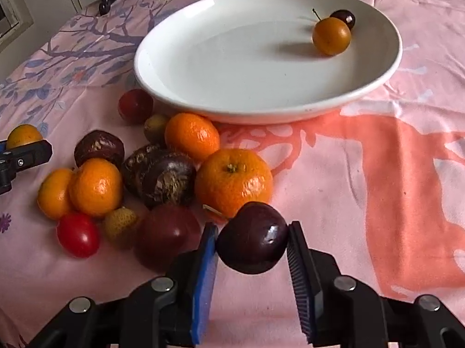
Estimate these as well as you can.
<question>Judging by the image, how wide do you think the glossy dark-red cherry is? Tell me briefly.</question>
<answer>Probably around 0.030 metres.</answer>
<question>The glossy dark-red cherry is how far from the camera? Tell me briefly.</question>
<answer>0.107 metres from the camera.</answer>
